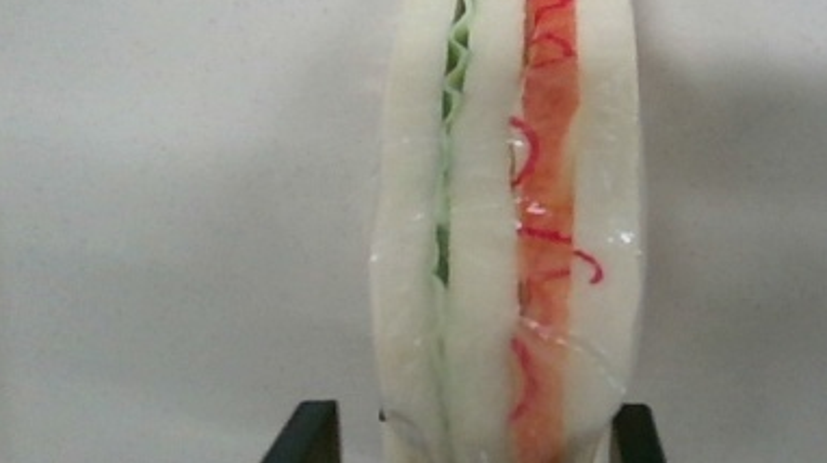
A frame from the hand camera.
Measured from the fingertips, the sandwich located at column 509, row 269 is 0.037 m away.
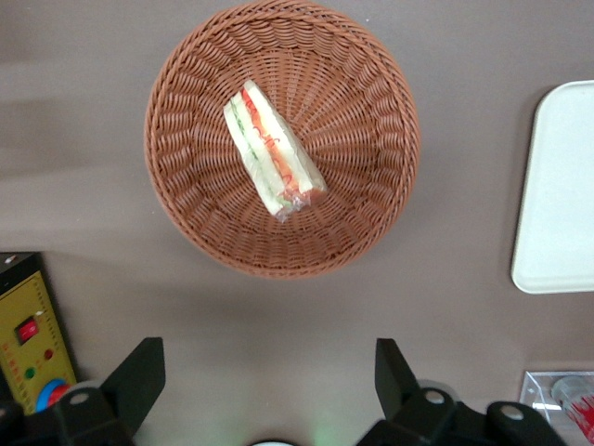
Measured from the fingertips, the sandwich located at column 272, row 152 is 0.214 m away.
